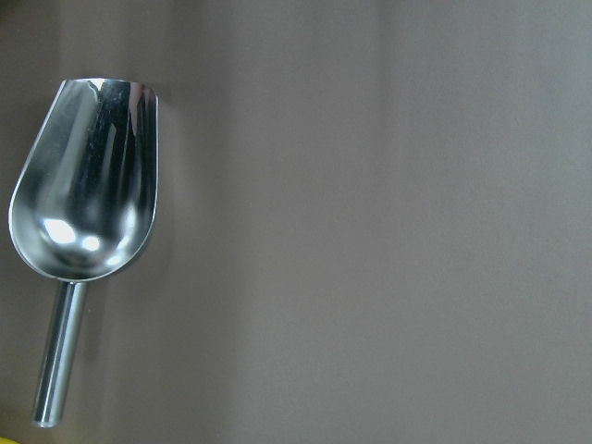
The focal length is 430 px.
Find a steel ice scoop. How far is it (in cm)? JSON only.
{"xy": [88, 185], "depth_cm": 28.7}
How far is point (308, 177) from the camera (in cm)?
31.4
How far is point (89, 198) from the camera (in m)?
0.286
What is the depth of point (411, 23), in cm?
30.6
